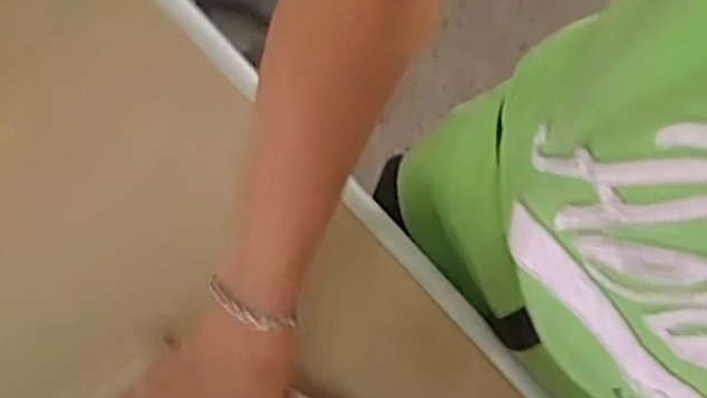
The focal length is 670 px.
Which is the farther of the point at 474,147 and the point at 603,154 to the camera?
the point at 474,147

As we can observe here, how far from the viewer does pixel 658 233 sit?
0.215 m

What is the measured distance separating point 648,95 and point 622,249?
57mm

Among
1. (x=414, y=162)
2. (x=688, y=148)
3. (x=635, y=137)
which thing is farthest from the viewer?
(x=414, y=162)

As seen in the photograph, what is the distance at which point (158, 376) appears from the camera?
376mm

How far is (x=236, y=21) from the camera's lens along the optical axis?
1241 mm

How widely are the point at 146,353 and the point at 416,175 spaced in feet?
0.798

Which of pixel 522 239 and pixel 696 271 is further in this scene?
pixel 522 239

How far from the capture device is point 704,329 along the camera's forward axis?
230mm

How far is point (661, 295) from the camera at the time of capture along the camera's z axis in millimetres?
235

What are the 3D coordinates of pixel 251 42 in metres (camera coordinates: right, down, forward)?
(-0.192, -0.296, 1.237)

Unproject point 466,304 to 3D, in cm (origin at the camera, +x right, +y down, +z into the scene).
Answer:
(7.7, 7.2, 46.3)

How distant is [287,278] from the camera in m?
0.332

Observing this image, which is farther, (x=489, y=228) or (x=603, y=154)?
(x=489, y=228)

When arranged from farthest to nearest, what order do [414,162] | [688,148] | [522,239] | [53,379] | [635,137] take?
[414,162]
[53,379]
[522,239]
[635,137]
[688,148]

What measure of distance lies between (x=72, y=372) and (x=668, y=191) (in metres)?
0.385

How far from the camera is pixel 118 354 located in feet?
1.477

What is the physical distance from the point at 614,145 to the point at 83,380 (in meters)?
0.368

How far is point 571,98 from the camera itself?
0.268 m

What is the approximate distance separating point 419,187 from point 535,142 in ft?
0.731

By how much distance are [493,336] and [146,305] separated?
23.9 centimetres

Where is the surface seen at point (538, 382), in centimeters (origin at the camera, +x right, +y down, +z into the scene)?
(11.8, 11.8, 44.1)

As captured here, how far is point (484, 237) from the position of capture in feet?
1.511
